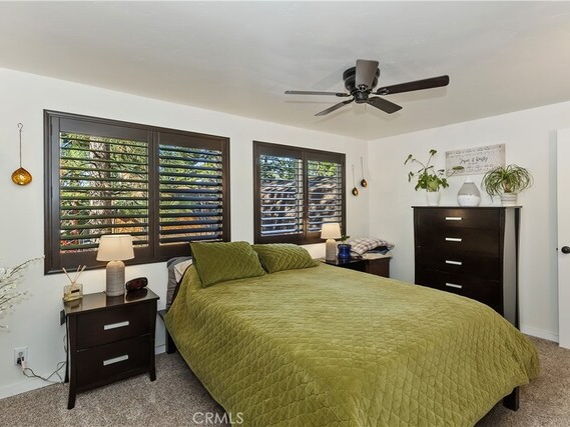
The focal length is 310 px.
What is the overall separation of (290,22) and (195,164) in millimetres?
1861

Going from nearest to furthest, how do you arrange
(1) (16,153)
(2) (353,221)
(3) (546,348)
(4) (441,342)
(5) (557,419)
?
(4) (441,342) → (5) (557,419) → (1) (16,153) → (3) (546,348) → (2) (353,221)

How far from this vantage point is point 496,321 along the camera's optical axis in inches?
78.1

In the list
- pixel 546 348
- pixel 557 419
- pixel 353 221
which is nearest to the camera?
pixel 557 419

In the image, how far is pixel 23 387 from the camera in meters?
2.38

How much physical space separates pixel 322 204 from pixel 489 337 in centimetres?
270

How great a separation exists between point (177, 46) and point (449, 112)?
2856 mm

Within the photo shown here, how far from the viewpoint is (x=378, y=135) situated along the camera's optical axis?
452 centimetres

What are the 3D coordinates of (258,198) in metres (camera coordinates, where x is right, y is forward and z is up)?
(-0.30, 3.68, 0.18)

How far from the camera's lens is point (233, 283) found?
8.69 ft

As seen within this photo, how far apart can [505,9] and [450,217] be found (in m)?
2.29

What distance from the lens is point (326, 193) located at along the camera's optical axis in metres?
4.38

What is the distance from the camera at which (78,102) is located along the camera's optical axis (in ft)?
8.61

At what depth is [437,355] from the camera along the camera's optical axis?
156cm

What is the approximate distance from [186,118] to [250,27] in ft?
5.30

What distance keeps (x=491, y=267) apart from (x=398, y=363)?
2378mm

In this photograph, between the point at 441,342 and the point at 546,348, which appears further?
the point at 546,348

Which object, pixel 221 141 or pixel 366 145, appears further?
pixel 366 145

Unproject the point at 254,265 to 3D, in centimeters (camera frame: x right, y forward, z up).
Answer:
(-28, 291, -48)

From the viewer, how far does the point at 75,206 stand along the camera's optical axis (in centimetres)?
258

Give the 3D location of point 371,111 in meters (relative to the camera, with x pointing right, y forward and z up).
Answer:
(0.93, 3.39, 1.11)

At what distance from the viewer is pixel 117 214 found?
9.09 ft
